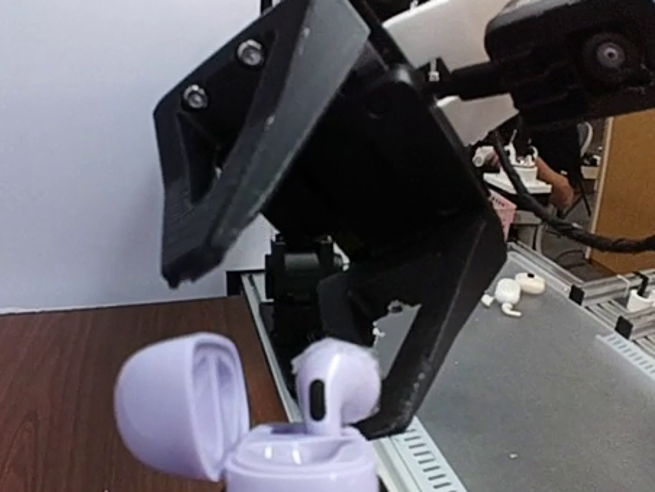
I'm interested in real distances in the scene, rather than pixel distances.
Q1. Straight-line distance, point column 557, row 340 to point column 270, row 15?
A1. about 64.2 centimetres

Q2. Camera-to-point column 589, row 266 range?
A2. about 274.6 centimetres

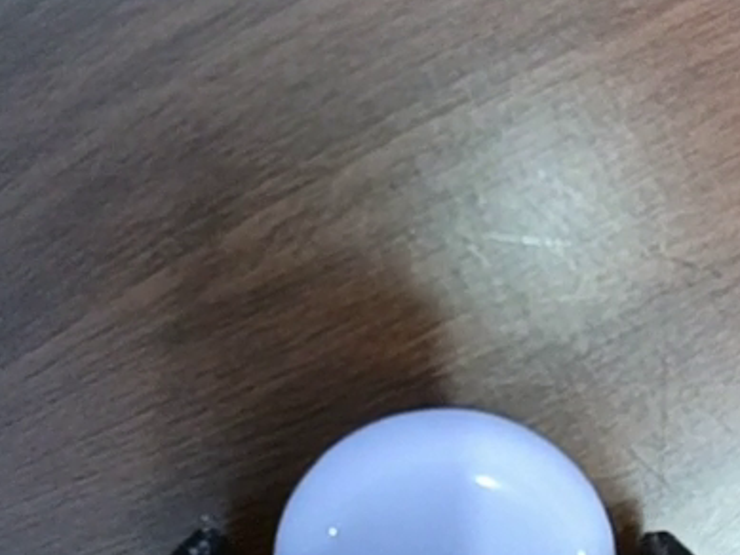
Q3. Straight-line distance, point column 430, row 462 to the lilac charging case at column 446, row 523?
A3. about 0.9 centimetres

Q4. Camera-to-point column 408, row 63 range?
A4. about 10.3 centimetres

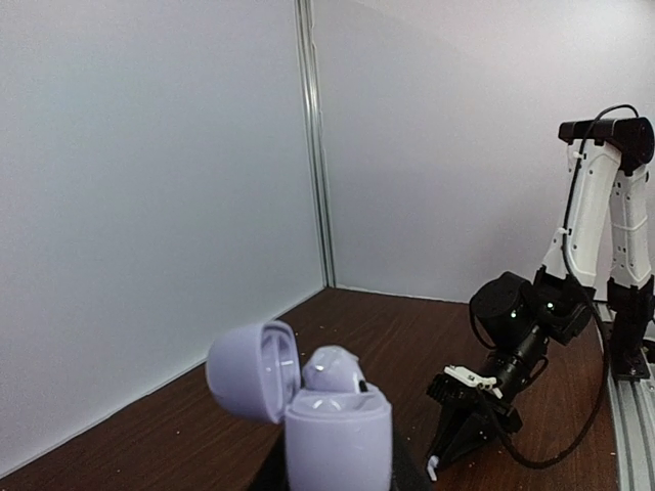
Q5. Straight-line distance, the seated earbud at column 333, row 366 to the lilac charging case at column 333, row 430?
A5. about 2.7 centimetres

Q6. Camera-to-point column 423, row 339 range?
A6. about 64.7 centimetres

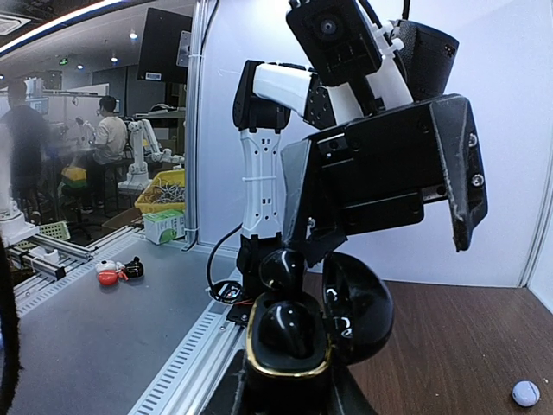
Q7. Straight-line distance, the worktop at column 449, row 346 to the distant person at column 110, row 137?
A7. about 337.7 centimetres

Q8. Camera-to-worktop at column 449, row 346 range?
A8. about 44.0 centimetres

